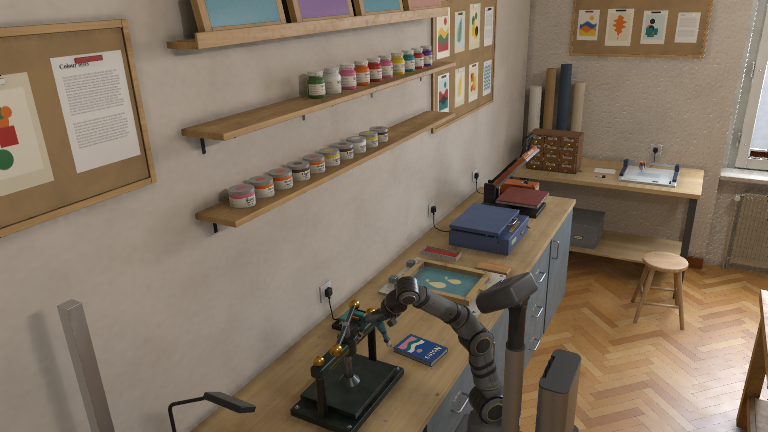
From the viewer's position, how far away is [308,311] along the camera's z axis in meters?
2.570

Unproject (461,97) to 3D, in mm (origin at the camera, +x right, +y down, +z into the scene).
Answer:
(505, -772, 3747)

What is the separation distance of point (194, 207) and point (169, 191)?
120 millimetres

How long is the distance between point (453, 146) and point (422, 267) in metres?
1.039

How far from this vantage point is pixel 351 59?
8.412 ft

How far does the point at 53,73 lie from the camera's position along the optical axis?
4.591 ft

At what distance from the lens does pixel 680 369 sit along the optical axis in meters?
3.616

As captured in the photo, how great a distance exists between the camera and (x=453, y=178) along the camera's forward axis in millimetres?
3877

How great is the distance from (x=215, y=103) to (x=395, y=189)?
1.411 metres

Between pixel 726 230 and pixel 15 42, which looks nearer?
pixel 15 42

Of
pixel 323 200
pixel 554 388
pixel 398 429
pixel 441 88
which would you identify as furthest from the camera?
pixel 441 88

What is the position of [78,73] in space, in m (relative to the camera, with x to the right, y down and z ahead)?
(-0.773, -0.361, 1.455)

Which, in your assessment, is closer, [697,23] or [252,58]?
[252,58]

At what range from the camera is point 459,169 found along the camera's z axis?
155.52 inches

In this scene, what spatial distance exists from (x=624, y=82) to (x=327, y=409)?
381.5cm

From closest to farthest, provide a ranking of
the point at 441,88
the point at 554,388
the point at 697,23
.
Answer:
1. the point at 554,388
2. the point at 441,88
3. the point at 697,23

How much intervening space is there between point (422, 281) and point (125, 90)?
70.15 inches

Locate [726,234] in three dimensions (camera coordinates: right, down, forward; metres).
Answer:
(2.855, 0.154, 4.793)

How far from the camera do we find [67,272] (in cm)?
152.5

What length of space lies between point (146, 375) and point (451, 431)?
1238mm

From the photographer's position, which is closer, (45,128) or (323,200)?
(45,128)

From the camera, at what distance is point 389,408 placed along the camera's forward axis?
2.097 metres

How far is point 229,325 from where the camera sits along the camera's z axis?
2.121 m
